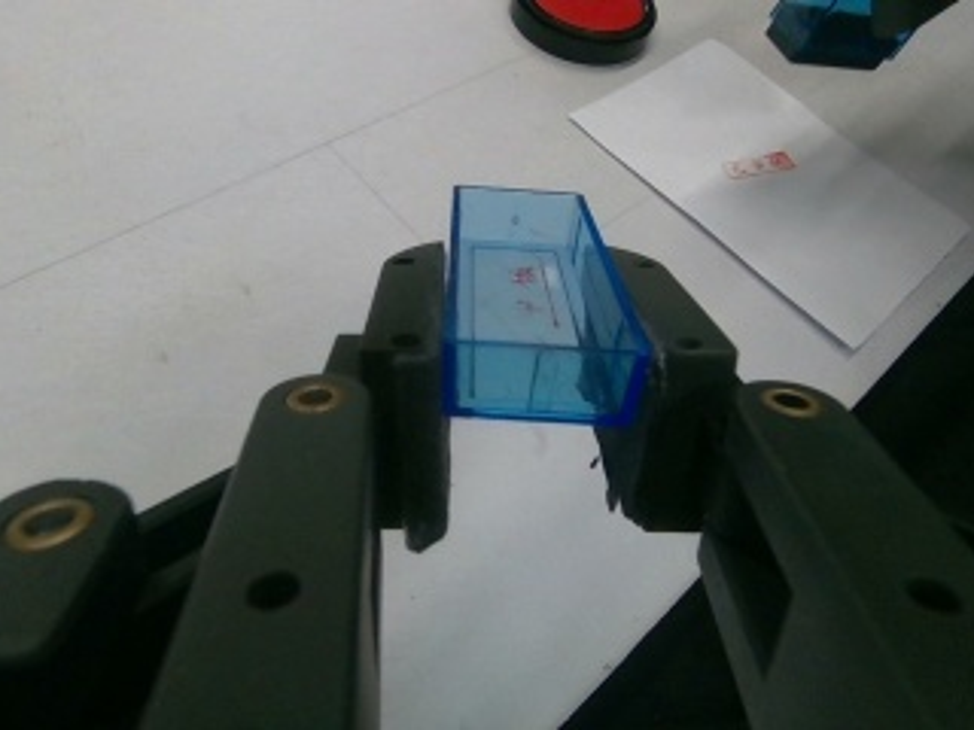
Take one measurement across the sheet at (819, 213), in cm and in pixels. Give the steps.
True size ≈ 14.8 cm
Edge pixels: (648, 74), (915, 291)
Size in pixels = sqrt((915 - 648)^2 + (291 - 74)^2) = 344 px
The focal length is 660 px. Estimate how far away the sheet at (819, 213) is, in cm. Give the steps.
Depth = focal length * true size / size in pixels = 660 * 14.8 / 344 = 28.4 cm
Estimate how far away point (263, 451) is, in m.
0.070
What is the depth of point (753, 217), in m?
0.267
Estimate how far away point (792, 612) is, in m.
0.063
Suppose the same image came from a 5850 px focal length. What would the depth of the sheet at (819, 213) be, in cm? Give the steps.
Depth = focal length * true size / size in pixels = 5850 * 14.8 / 344 = 251.7 cm
